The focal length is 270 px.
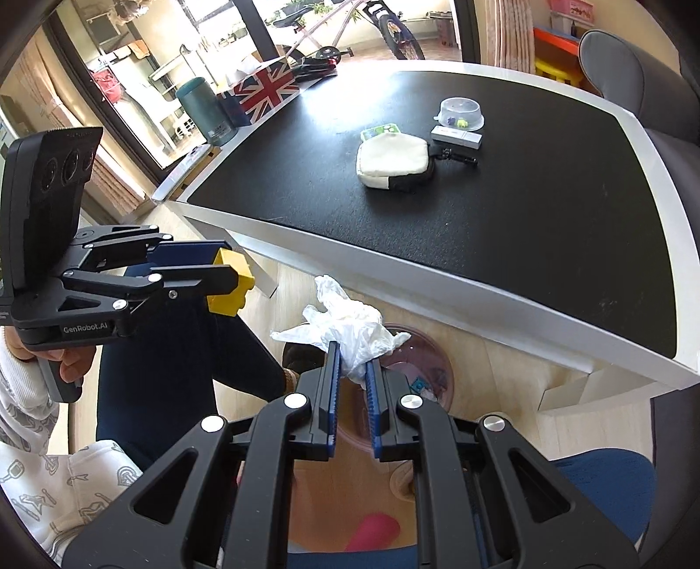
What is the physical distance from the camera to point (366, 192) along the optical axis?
0.250 meters

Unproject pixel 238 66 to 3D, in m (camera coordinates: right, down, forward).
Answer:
(-0.235, -0.457, 0.391)

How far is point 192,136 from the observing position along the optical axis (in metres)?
2.032

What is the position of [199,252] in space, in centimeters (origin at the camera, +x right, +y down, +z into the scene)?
(-10.0, -2.1, 15.9)

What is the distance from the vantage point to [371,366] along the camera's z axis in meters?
0.101

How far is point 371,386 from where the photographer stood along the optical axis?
0.088 meters

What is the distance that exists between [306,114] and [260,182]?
0.598 feet

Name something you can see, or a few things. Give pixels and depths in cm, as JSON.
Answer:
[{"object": "crumpled white tissue", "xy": [345, 326], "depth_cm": 12.3}, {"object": "brick", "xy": [243, 274], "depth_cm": 15.3}]

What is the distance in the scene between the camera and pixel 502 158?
228mm

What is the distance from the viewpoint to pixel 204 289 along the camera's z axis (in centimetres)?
13.3

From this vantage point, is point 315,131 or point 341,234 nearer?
point 341,234

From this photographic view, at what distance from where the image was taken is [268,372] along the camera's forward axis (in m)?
0.436

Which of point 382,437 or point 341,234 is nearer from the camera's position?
point 382,437

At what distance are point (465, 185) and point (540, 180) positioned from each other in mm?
84

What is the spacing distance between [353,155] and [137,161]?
1866 millimetres

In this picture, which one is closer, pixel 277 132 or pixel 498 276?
pixel 498 276

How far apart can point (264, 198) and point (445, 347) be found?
502 mm

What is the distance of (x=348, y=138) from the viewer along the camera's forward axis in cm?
31.1
